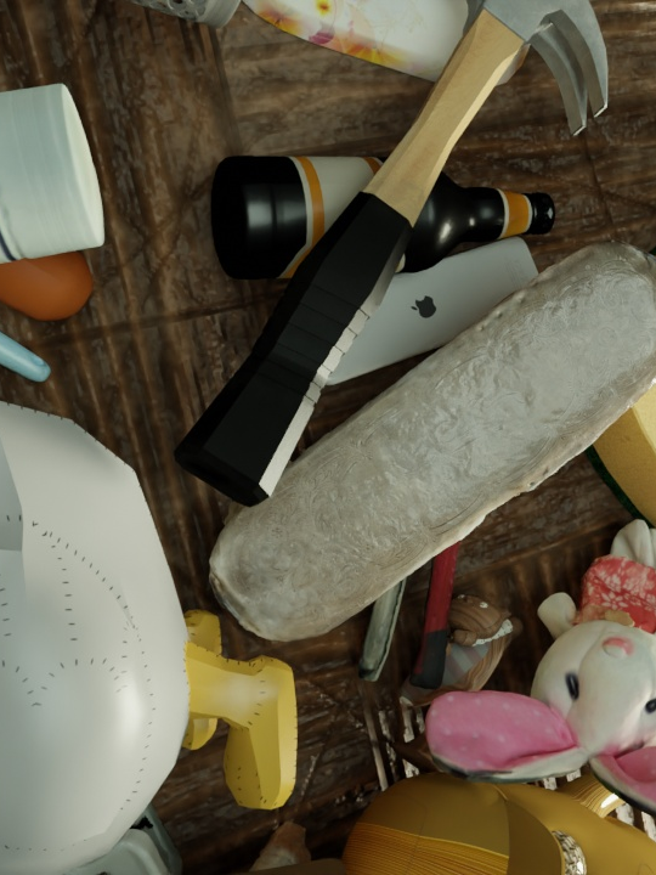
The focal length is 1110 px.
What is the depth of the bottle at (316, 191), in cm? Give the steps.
Edges: (209, 217), (556, 217)
Physical size ≈ 18.0 cm
Apparent size = 556 − 209 = 347 px
Distance from the camera = focal length × physical size / apparent size = 1110 × 18.0 / 347 = 57.6 cm
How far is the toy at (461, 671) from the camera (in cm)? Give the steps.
Edges: (492, 603), (402, 758)
Physical size ≈ 9.9 cm
Apparent size = √((492 − 402)² + (758 − 603)²) = 179 px
Distance from the camera = focal length × physical size / apparent size = 1110 × 9.9 / 179 = 61.4 cm
